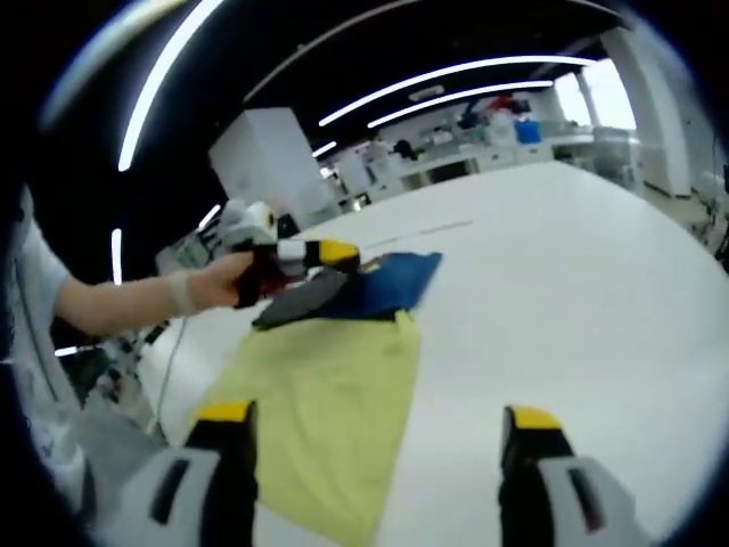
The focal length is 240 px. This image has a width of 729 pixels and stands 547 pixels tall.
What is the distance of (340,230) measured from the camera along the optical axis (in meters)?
0.881

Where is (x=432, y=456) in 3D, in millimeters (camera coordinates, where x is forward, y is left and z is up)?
(135, -40, -112)

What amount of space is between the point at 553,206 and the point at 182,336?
4.090ft

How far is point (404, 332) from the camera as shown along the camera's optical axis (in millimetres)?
242

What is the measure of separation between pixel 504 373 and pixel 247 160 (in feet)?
11.072

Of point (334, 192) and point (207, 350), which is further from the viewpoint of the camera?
point (334, 192)

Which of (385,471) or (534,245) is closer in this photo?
(385,471)

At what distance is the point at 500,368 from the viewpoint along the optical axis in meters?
0.163

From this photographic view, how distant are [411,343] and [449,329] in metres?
0.039

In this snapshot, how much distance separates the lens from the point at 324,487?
5.54 inches

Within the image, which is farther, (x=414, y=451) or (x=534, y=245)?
(x=534, y=245)

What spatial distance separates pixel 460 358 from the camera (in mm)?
190

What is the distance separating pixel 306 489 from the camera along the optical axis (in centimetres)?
14.3

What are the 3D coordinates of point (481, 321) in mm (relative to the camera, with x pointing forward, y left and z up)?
(211, -101, -26)

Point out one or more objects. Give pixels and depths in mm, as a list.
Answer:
- white bench (568,286): 184 mm
- garment (325,394): 220 mm

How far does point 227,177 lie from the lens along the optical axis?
2.623 m

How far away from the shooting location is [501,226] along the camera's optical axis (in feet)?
1.246

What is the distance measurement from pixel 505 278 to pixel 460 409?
172 mm
